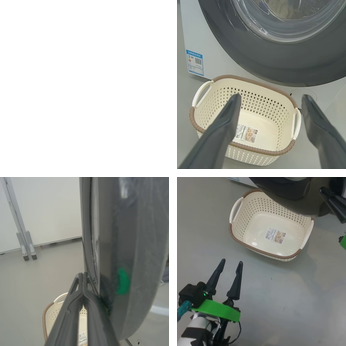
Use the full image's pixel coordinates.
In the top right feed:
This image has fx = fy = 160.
Taking 24 centimeters as the threshold, is the point at x=263, y=160 beyond it from the camera? Yes or no?
Answer:
Yes
Please tell me the depth of the point at x=325, y=5 as seen from the camera.
Answer:
38.8 centimeters
How far apart, point to point, are the point at x=298, y=11 and the point at x=325, y=5?
Answer:
7.3 centimeters
I'd like to know the distance between the point at x=216, y=66 and the point at x=186, y=75.
Answer:
17.5 centimeters
which one closer to camera, the point at x=298, y=11 or the point at x=186, y=75?
Answer:
The point at x=298, y=11
Which is closer to where the photo was taken from, the point at x=228, y=119 or the point at x=216, y=66?
Answer:
The point at x=228, y=119
Give me the range from the camera to the point at x=308, y=105.
Answer:
9.1 centimeters
how far apart the point at x=228, y=119 and the point at x=263, y=160
Answer:
37.3 centimeters
